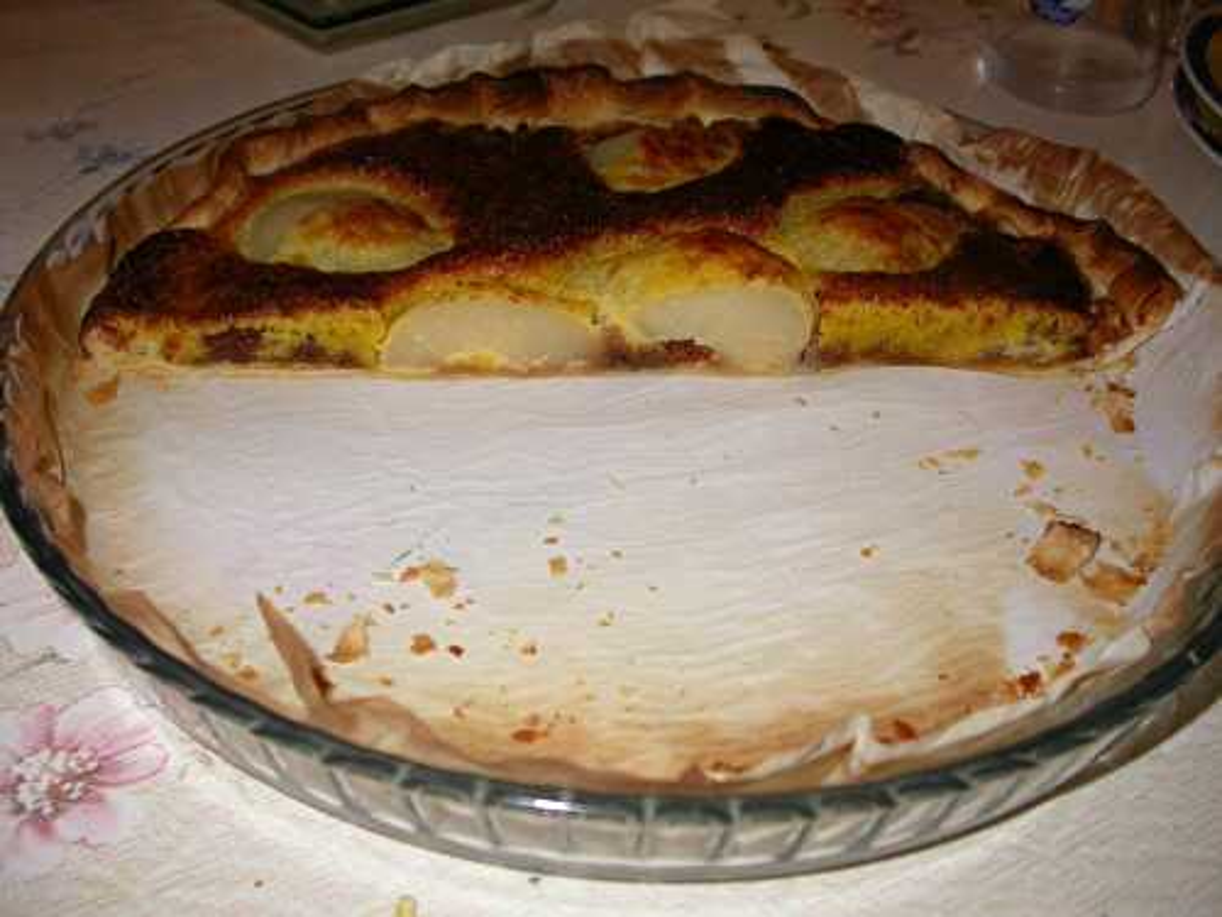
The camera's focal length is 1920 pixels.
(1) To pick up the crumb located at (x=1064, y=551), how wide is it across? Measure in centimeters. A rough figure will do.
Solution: Best guess: 1 centimeter.
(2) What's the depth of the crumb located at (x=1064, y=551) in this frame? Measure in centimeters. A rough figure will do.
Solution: That's 39 centimeters.
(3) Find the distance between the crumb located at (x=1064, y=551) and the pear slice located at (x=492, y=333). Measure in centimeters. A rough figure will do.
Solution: It's about 13 centimeters.
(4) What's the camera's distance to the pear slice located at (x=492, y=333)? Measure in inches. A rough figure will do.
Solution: 17 inches from the camera.
